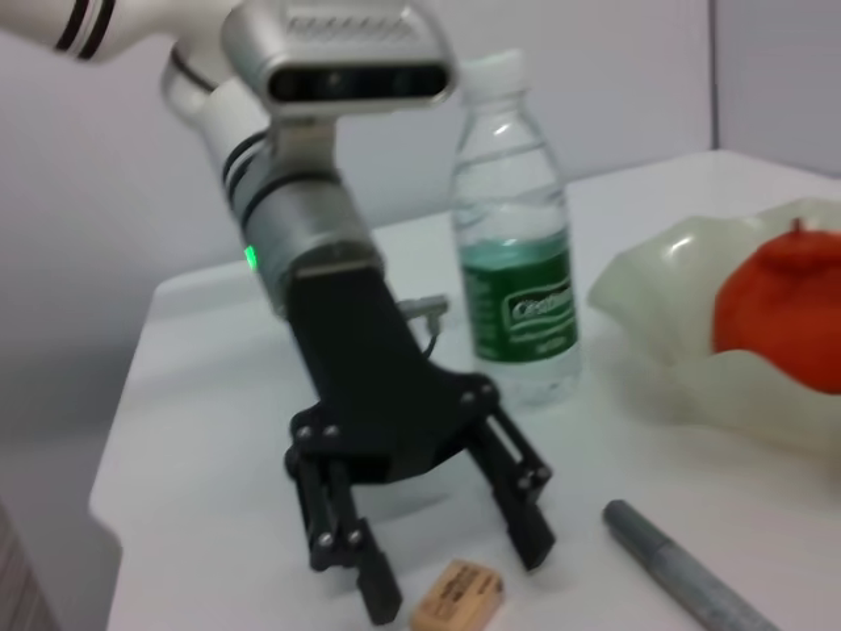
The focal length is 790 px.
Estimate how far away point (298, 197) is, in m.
0.35
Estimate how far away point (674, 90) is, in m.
0.83
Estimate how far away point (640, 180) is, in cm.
79.8
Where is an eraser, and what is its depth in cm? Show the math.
Pixel: (459, 596)
Edge pixels: (426, 595), (505, 595)
Apparent span = 505 - 426 = 79 px
True span ≈ 2.9 cm
Depth = focal length · true span / apparent span = 790 · 2.9 / 79 = 29.0 cm
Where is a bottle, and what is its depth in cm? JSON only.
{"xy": [515, 263], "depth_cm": 39.2}
